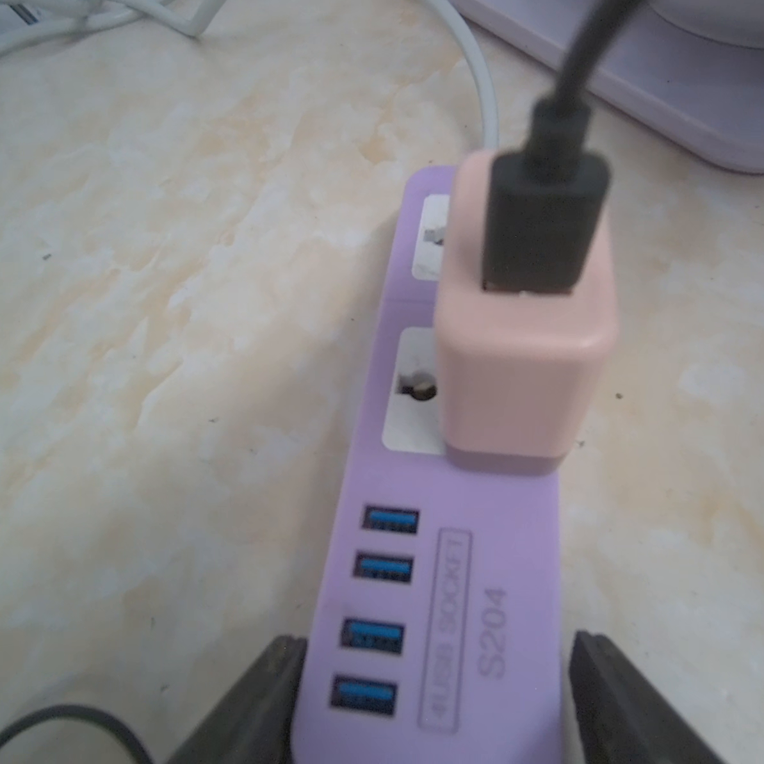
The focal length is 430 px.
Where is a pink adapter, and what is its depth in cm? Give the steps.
Pixel: (521, 346)
Edge pixels: (436, 304), (618, 328)
Apparent size = √((618 − 436)² + (328 − 304)²) = 184 px
True size ≈ 2.7 cm
Depth = focal length × true size ÷ apparent size = 430 × 2.7 ÷ 184 = 6.3 cm
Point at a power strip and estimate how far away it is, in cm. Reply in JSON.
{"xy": [431, 674], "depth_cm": 7.3}
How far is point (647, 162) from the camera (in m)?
0.169
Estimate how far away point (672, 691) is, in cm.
9.4
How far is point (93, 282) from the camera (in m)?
0.161
